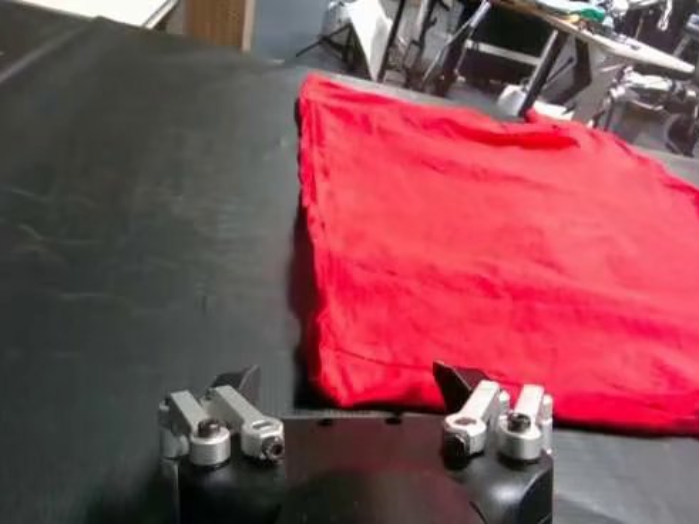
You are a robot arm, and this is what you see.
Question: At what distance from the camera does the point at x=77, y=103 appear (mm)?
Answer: Its depth is about 380 millimeters.

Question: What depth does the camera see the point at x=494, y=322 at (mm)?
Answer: The point at x=494, y=322 sits about 294 millimeters away.

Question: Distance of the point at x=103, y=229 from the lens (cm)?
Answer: About 27.1 centimeters.

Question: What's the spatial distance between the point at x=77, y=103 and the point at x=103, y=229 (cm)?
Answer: Somewhere around 17.7 centimeters.

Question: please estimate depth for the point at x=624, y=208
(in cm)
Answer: Depth: 48.2 centimeters.

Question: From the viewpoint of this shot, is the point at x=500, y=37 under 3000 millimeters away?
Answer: no

